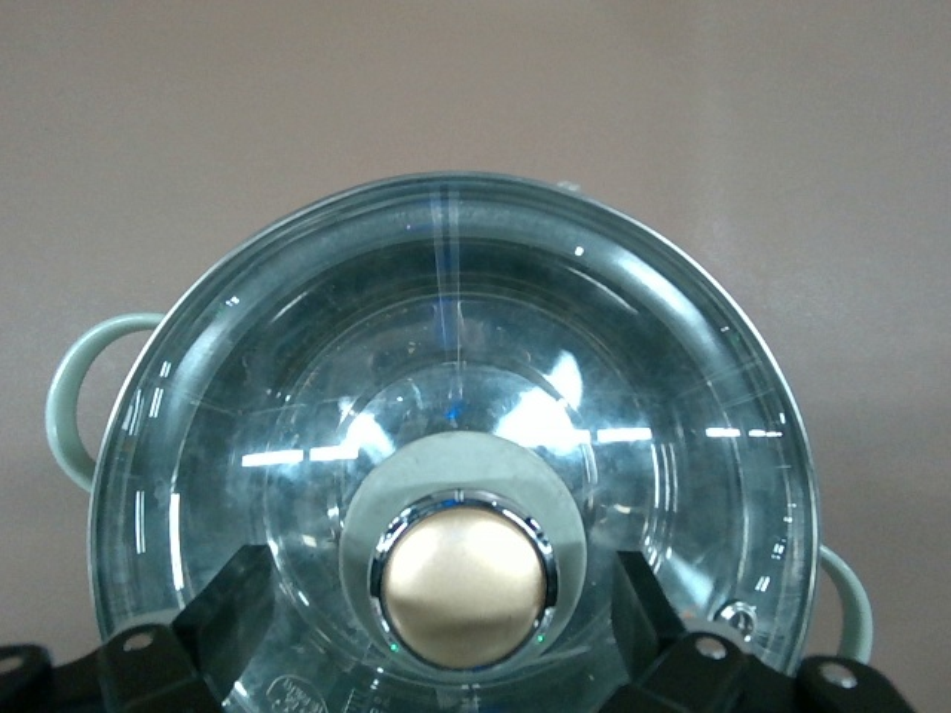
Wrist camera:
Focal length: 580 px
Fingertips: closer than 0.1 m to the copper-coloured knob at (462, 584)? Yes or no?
Yes
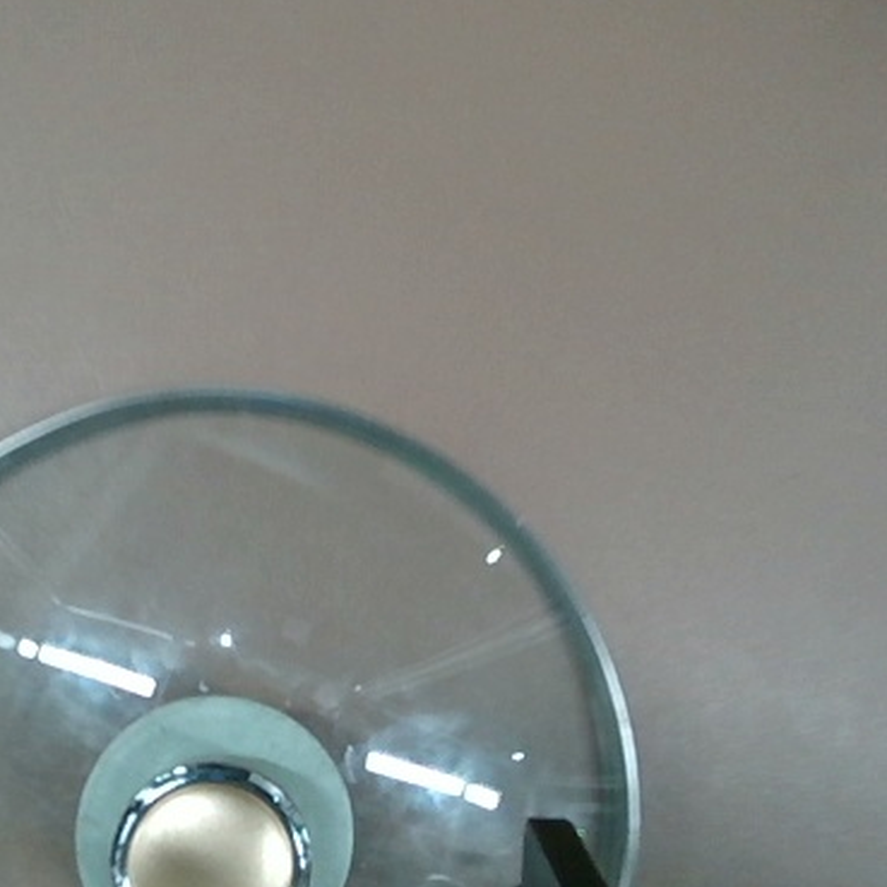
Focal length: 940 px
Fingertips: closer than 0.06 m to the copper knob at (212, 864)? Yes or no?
Yes
